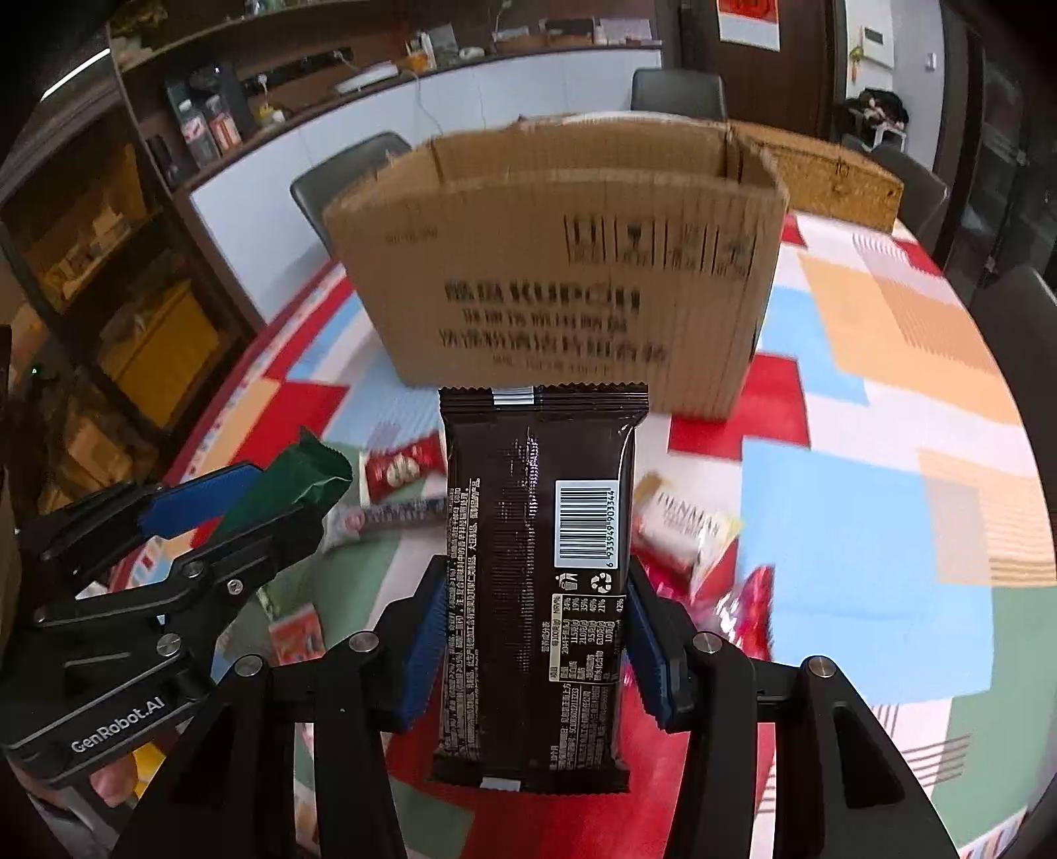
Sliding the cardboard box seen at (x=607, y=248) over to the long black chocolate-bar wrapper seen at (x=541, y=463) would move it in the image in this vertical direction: down.
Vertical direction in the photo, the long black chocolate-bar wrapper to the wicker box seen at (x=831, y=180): up.
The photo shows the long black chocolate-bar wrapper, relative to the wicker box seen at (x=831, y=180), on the left.
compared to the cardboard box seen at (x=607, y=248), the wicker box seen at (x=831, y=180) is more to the right in this shot.
